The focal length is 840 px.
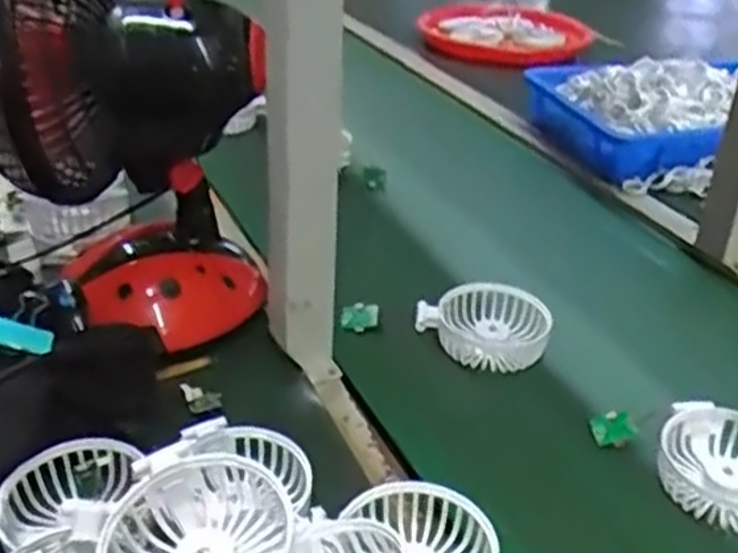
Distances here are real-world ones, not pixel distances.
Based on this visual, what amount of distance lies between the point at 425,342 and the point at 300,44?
0.944ft

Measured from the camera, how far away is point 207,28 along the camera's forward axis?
0.57 m

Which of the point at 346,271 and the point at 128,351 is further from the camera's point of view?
the point at 346,271

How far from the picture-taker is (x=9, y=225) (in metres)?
0.80

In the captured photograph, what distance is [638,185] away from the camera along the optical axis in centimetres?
92.5

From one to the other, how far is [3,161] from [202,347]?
0.20 m

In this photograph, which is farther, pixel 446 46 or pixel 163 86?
pixel 446 46

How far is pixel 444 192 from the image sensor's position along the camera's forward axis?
3.125ft

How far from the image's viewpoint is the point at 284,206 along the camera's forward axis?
57.1 cm

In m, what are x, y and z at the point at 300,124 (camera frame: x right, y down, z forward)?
(-0.044, -0.096, 0.531)

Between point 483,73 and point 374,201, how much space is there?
1.755 ft

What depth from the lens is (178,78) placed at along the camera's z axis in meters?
0.57

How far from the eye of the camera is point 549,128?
99.3cm

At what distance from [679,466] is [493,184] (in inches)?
18.26

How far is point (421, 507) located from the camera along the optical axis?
512 millimetres

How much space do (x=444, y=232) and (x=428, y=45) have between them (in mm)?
480

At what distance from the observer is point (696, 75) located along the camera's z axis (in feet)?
3.39

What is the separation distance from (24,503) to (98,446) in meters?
0.05

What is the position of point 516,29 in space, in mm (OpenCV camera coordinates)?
(246, -411, 1396)

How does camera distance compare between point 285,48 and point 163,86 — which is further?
point 163,86

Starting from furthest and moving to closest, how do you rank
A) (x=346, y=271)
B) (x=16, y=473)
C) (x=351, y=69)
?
(x=346, y=271) → (x=351, y=69) → (x=16, y=473)

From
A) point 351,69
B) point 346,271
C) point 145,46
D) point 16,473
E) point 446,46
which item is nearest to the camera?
point 16,473

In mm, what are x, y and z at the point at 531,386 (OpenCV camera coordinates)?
(140, 95, 734)
